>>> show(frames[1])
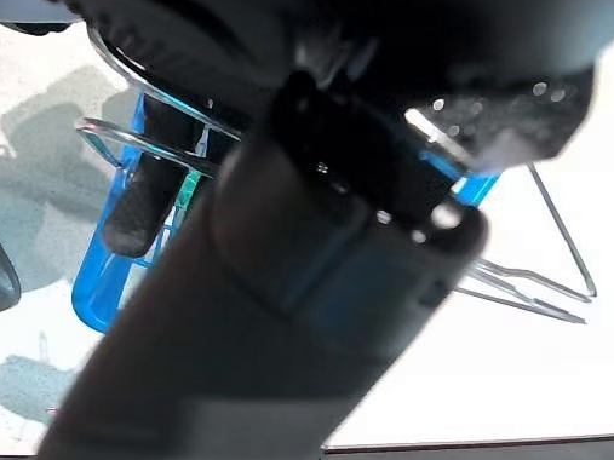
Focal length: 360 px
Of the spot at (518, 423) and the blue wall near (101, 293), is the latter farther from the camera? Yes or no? No.
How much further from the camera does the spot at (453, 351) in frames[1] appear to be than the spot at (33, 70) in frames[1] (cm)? My estimate is 16.5 centimeters.
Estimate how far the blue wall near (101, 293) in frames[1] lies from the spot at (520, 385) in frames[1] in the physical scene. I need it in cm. approx 69.1 centimeters
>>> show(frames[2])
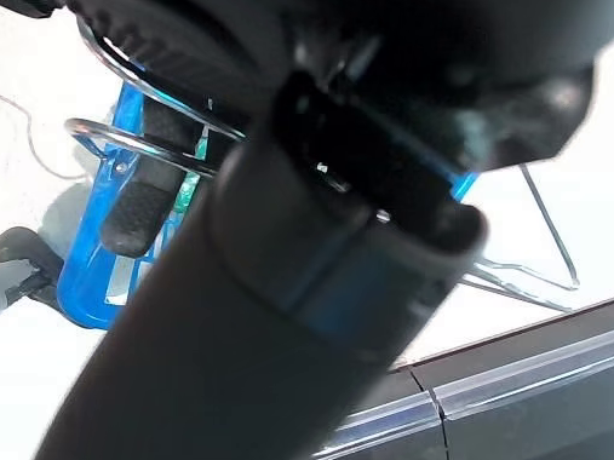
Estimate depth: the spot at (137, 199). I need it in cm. Looks like 11.1 centimeters.
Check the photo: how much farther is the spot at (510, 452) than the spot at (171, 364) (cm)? 51.5 centimeters.
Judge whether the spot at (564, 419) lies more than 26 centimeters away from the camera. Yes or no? Yes.
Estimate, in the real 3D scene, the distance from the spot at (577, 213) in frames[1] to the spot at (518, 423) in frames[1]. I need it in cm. roughly 39.4 centimeters
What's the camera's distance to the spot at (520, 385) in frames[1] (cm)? Around 63.4 centimeters.
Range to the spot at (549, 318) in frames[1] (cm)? About 61.3 centimeters.
